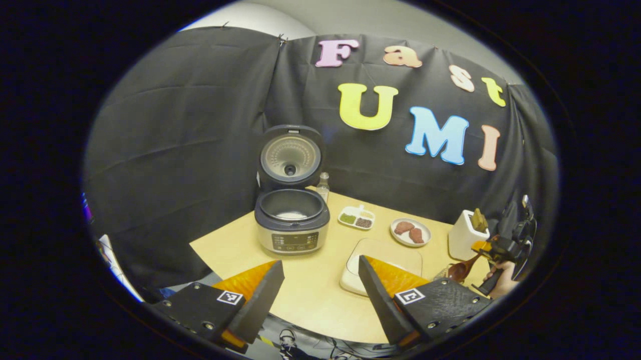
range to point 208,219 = 800 millimetres
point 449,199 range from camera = 741 millimetres
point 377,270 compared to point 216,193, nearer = point 377,270
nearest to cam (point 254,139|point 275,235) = point 275,235
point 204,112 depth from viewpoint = 624 millimetres
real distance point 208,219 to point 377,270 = 1052 millimetres
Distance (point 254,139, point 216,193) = 484 millimetres
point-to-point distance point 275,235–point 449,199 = 965 millimetres
